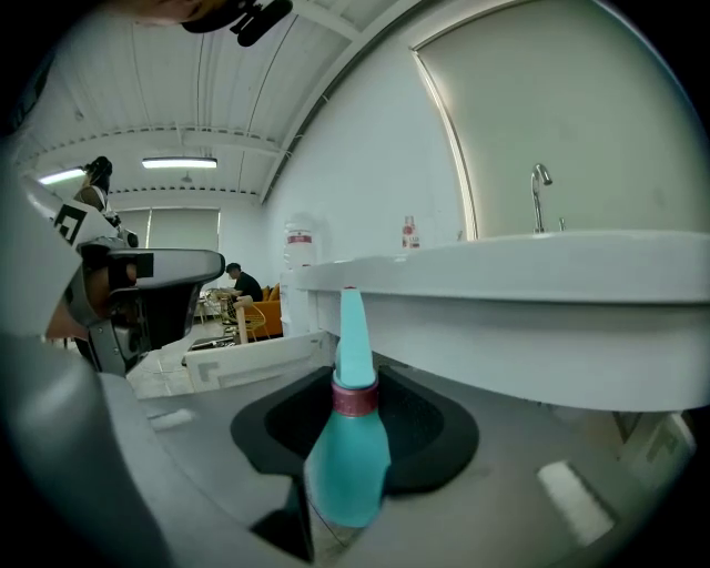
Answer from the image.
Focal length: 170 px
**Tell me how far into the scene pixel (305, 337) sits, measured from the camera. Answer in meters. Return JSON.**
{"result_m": 0.335}

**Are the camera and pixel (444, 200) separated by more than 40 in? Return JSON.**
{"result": false}

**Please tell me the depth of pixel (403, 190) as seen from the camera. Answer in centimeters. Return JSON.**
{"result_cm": 71.7}

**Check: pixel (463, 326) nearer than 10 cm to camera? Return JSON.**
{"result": false}

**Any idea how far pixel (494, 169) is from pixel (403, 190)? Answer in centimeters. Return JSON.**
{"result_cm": 42.7}

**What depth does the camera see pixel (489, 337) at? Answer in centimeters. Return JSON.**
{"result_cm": 12.9}

